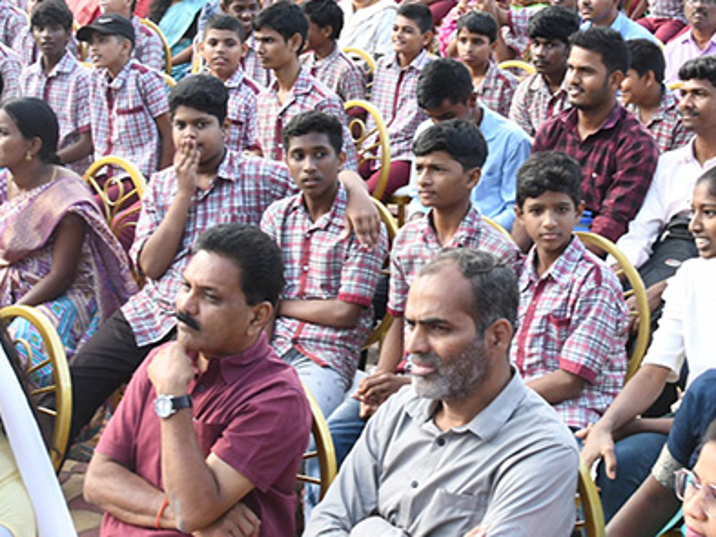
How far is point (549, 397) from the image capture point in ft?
12.6

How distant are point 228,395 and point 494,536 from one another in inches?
25.4

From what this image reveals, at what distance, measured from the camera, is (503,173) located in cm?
555

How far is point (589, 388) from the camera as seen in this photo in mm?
3861

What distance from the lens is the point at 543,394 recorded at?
12.5 feet

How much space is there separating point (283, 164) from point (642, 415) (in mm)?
1835

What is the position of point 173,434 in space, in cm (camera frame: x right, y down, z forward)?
(-32, 29, 304)

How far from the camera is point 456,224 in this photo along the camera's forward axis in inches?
171

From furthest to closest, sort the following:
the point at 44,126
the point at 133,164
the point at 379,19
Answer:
the point at 379,19 → the point at 133,164 → the point at 44,126

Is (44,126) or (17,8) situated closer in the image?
(44,126)

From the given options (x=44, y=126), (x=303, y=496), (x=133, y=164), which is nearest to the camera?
(x=303, y=496)

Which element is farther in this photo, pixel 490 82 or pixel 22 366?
pixel 490 82

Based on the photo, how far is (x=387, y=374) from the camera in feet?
13.5

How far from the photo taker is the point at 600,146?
537cm

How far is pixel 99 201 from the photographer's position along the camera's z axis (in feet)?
16.9

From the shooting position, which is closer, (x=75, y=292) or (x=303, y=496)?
(x=303, y=496)

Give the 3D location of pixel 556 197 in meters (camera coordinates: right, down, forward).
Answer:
(0.47, -0.17, 3.97)

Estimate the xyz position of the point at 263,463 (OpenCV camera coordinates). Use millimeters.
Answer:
(-171, 354, 3115)

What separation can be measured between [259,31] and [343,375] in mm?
2248

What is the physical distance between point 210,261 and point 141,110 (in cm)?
348

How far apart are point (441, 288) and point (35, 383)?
1.68 metres

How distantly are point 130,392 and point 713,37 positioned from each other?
4.39 meters

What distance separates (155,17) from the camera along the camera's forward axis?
939cm
